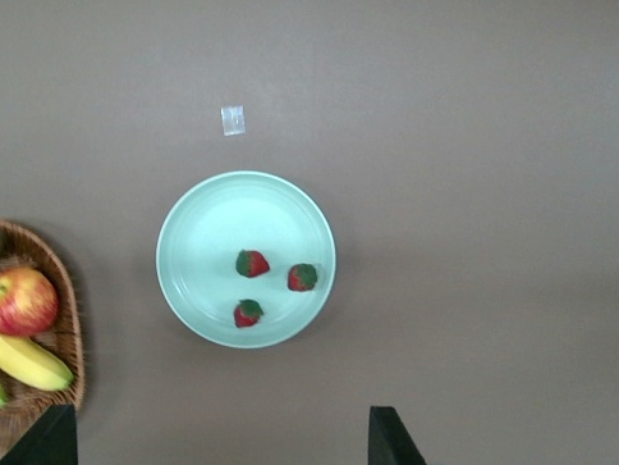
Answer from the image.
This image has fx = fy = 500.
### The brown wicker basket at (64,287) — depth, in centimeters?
I'd estimate 54.8cm.

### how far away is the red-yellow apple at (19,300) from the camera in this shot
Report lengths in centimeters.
Somewhere near 51.0cm.

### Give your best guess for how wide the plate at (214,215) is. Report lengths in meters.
About 0.198m.

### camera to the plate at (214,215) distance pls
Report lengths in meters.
Somewhere near 0.560m.

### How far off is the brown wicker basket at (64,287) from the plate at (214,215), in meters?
Around 0.184m, point to point.

